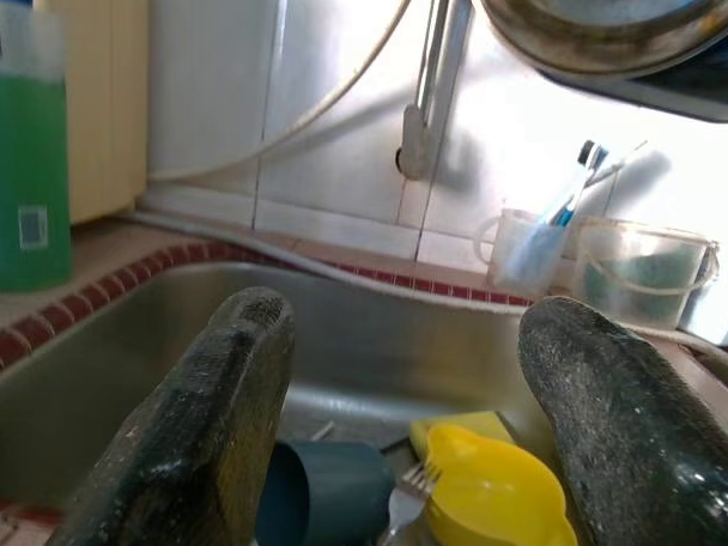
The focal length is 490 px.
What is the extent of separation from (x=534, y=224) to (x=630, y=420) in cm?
42.6

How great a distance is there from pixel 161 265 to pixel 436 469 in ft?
0.94

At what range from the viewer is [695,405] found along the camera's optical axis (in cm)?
6.2

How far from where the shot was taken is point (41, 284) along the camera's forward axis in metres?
0.32

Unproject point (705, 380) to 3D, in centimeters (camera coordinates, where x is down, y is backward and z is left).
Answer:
(8.6, -38.0, -27.5)

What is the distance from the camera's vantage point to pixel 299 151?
0.53 meters

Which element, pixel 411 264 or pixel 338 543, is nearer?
pixel 338 543

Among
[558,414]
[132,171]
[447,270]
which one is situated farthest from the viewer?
[447,270]

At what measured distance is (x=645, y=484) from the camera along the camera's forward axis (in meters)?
0.06

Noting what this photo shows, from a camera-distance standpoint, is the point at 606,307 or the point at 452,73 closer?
the point at 606,307

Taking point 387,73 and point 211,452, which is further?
point 387,73

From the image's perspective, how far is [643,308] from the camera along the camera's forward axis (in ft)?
1.41

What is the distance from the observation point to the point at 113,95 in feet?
1.38

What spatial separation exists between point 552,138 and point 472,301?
197 millimetres

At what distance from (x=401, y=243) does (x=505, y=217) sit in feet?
0.39

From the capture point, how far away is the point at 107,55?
40.3cm

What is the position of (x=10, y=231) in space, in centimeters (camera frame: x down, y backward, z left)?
(-2.5, -30.1, 21.8)

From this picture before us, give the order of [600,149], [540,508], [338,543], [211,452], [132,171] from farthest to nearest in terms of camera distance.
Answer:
[132,171] → [600,149] → [540,508] → [338,543] → [211,452]

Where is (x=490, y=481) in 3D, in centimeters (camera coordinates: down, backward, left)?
(17.2, -39.4, -10.4)

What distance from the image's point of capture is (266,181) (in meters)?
0.54

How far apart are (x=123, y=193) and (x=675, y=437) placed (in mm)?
495

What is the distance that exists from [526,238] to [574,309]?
40.0cm

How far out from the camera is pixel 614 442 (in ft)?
0.22
